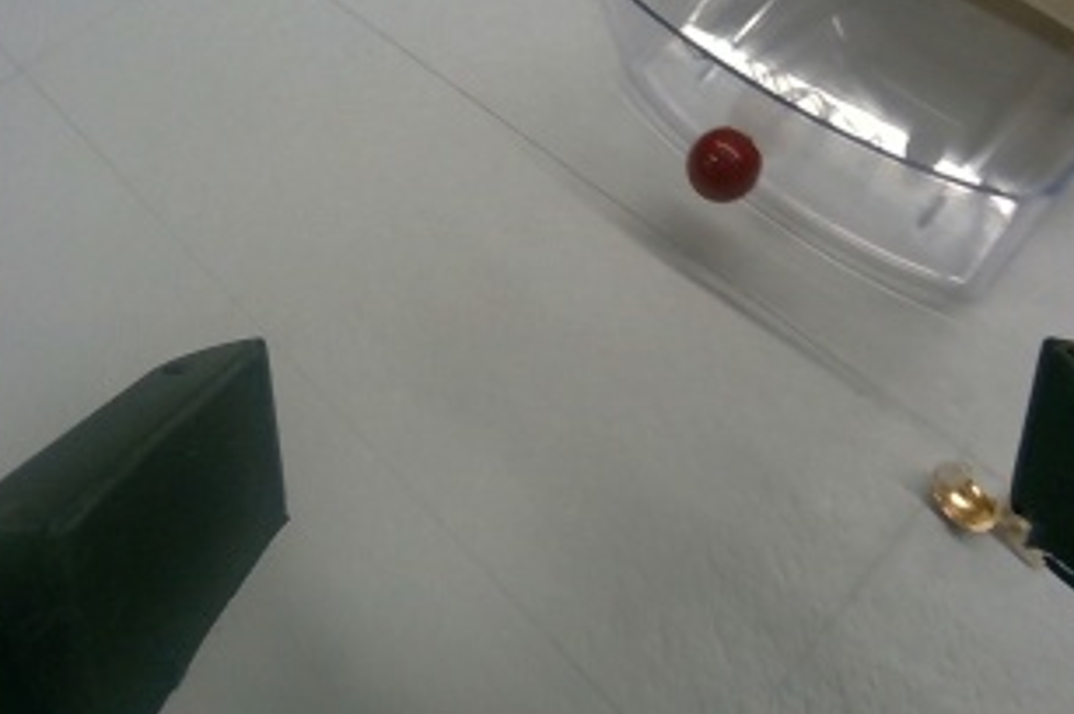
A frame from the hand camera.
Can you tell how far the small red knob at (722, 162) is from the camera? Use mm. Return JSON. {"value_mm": 171}
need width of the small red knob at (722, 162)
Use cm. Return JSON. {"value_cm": 1.5}
